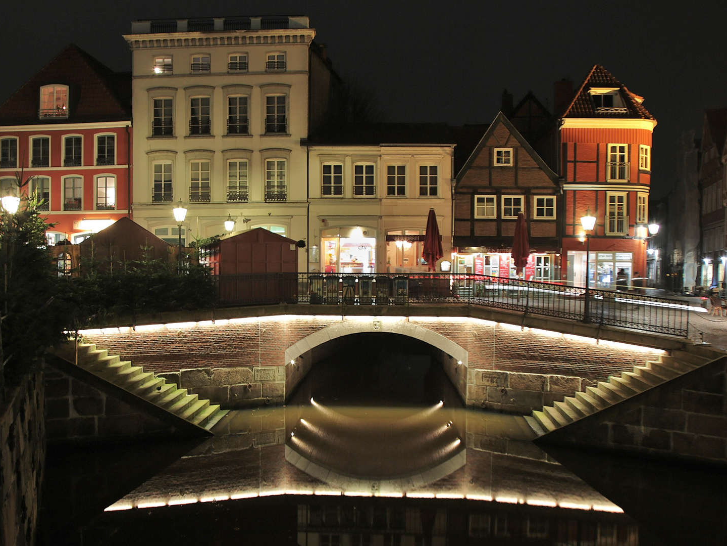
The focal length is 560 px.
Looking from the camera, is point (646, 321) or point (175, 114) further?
point (175, 114)

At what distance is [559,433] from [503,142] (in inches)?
657

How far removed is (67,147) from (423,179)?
17.1 m

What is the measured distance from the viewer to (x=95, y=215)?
26861mm

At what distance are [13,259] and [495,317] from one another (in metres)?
11.8

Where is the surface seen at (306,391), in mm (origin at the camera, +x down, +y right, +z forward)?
(4257, -2059, 20229)

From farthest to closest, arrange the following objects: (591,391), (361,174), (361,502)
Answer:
(361,174)
(591,391)
(361,502)

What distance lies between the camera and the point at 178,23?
86.3 ft

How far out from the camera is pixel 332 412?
17630 mm

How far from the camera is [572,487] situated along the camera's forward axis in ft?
38.9

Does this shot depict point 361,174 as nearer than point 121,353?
No

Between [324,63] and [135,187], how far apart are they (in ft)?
37.0

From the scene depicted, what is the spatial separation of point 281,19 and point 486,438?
20.8 m

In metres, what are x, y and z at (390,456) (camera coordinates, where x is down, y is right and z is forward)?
(4.56, 0.66, 13.97)

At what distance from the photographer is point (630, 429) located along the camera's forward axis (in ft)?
42.6

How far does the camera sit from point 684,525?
34.1 ft

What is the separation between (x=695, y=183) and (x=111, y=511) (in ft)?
131

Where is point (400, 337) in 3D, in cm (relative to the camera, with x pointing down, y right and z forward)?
(374, 214, 3240)

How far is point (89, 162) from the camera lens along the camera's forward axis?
1056 inches

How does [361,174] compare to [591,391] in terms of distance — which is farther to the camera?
[361,174]

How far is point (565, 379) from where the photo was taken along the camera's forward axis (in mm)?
15324

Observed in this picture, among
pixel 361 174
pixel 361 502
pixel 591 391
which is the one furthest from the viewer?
pixel 361 174

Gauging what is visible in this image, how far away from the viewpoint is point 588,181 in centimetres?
2726
